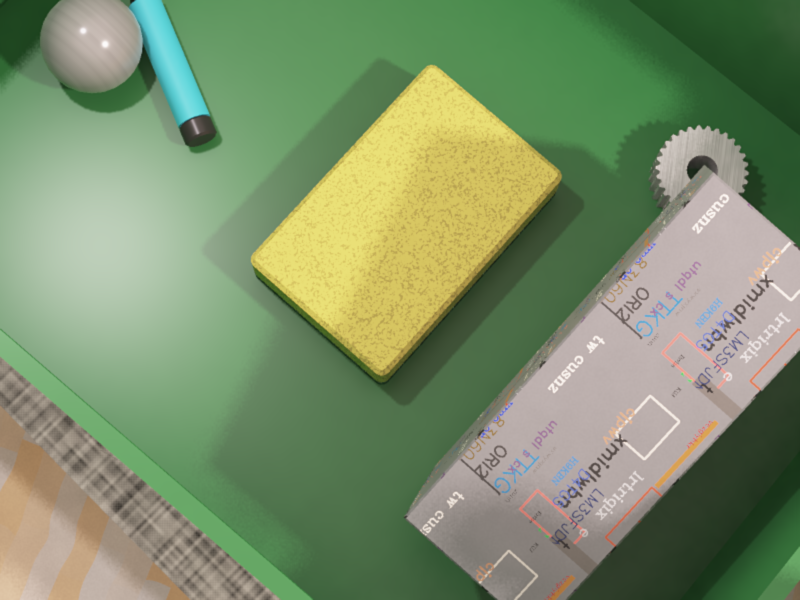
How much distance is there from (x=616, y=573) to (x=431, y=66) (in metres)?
0.23

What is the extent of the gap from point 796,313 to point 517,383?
0.364 ft

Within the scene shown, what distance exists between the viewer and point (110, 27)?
2.405 ft

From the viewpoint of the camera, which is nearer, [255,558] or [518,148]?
[255,558]

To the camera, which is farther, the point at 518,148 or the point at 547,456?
the point at 518,148

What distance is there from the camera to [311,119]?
0.77m

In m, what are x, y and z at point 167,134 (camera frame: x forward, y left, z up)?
(0.766, 0.101, 0.072)

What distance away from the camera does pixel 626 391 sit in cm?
62.3

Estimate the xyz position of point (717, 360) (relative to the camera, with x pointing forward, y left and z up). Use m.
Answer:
(0.618, -0.111, -0.021)

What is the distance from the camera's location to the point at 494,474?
633 millimetres

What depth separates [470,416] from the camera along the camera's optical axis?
0.74 metres

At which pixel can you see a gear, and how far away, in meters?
(694,156), 0.746 meters

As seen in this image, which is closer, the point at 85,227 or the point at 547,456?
the point at 547,456

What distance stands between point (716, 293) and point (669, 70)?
18.7cm

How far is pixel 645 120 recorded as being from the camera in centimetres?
77.0

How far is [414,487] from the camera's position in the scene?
2.421 ft

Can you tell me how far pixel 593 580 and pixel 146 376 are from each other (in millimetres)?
205

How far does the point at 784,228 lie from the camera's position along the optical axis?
76.2cm
